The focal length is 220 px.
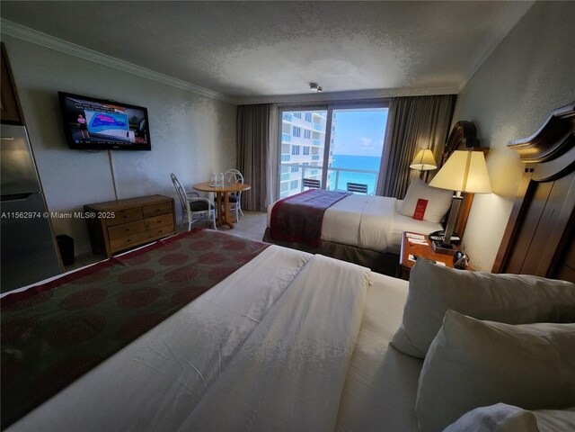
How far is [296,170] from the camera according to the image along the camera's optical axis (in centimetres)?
547

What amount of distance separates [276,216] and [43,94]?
277cm

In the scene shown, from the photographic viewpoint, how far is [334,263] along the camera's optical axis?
1.46m

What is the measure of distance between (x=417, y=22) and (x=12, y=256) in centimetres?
385

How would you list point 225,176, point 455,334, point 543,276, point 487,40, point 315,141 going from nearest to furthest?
point 455,334
point 543,276
point 487,40
point 225,176
point 315,141

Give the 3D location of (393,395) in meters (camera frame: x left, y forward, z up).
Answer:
(-0.32, 0.69, -0.55)

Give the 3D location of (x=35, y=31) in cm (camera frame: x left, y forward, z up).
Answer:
(241, 215, 177)

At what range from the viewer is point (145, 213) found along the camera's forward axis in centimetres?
298

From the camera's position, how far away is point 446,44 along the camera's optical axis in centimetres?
212

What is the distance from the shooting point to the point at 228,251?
1.61 meters

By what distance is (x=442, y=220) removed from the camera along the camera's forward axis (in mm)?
2395

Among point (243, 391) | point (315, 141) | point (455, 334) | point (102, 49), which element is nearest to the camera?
point (455, 334)

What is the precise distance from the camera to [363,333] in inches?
37.4

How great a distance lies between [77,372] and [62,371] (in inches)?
1.9

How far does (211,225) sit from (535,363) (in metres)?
4.01

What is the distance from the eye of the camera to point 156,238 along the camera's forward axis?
319 centimetres

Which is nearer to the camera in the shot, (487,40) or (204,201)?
(487,40)

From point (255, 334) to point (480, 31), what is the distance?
9.29 feet

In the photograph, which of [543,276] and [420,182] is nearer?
[543,276]

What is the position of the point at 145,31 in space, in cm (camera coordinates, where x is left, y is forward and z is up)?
(133, 211, 172)

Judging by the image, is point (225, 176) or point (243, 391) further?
point (225, 176)

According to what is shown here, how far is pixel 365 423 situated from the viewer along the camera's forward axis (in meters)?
0.62

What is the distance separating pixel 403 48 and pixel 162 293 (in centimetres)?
294
